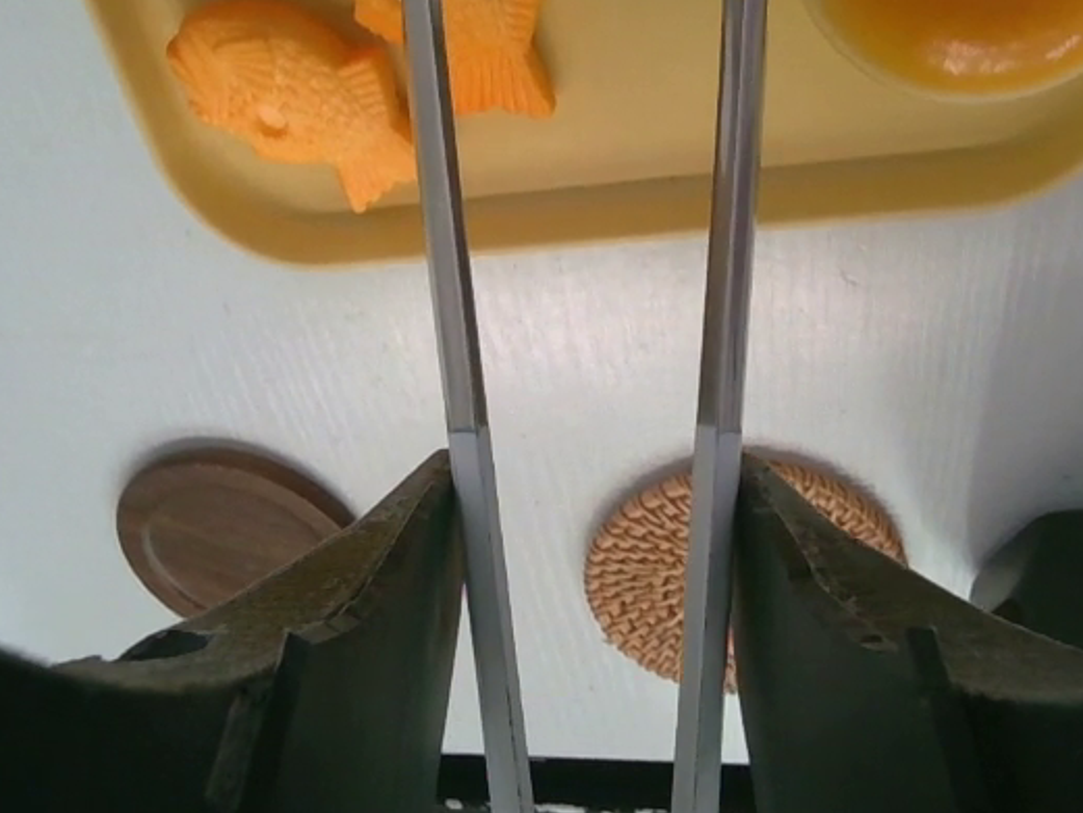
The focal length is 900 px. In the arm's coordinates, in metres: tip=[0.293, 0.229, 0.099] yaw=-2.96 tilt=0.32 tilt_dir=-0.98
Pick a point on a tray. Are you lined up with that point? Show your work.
Tray: at (591, 175)
Spot straight below the gripper: (646, 236)
Gap right in the picture ≈ -0.014 m
Gap up in the picture ≈ 0.015 m
Picture right, in the arm's axes = (cos(yaw), sin(yaw)) = (cos(-2.96), sin(-2.96)) = (-0.984, -0.181)
Picture up, in the arm's axes = (-sin(yaw), cos(yaw)) = (0.181, -0.984)
Move = gap right × picture right + gap up × picture up = -0.014 × (-0.984, -0.181) + 0.015 × (0.181, -0.984) = (0.016, -0.012) m
Goal = tip + move = (0.293, 0.229) + (0.016, -0.012) = (0.309, 0.217) m
Length of the move = √(0.016² + (-0.012)²) = 0.02000 m
Lined up (within 0.02 m)? 0.02000 ≥ 0.02, so no
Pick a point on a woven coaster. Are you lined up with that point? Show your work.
Woven coaster: at (635, 572)
Spot straight below the gripper: (646, 236)
Gap right in the picture ≈ 0.000 m
Gap up in the picture ≈ -0.111 m
Picture right, in the arm's axes = (cos(yaw), sin(yaw)) = (cos(-2.96), sin(-2.96)) = (-0.984, -0.181)
Picture up, in the arm's axes = (-sin(yaw), cos(yaw)) = (0.181, -0.984)
Move = gap right × picture right + gap up × picture up = 0.000 × (-0.984, -0.181) + (-0.111) × (0.181, -0.984) = (-0.020, 0.109) m
Goal = tip + move = (0.293, 0.229) + (-0.020, 0.109) = (0.273, 0.338) m
Length of the move = √((-0.020)² + 0.109²) = 0.111 m
Lined up (within 0.02 m)? 0.111 ≥ 0.02, so no
